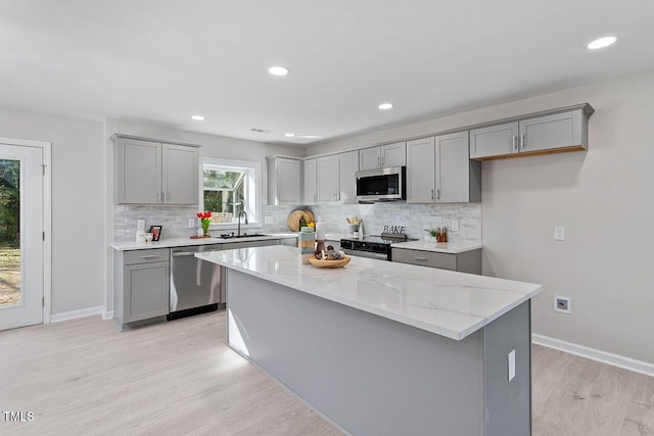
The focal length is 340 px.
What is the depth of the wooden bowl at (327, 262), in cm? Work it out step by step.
Opposite edges: (308, 261), (350, 260)
Real size ≈ 28.2 cm
Apparent size = √((350 − 308)² + (261 − 260)²) = 42 px
Depth = focal length × real size / apparent size = 340 × 28.2 / 42 = 228.3 cm
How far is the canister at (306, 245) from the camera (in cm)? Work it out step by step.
Opposite edges: (307, 226), (306, 264)
Real size ≈ 27.8 cm
Apparent size = √((307 − 306)² + (264 − 226)²) = 38 px
Depth = focal length × real size / apparent size = 340 × 27.8 / 38 = 248.7 cm
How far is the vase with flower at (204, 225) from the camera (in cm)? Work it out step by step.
Opposite edges: (203, 211), (206, 236)
Real size ≈ 34.0 cm
Apparent size = √((206 − 203)² + (236 − 211)²) = 25 px
Depth = focal length × real size / apparent size = 340 × 34.0 / 25 = 462.4 cm
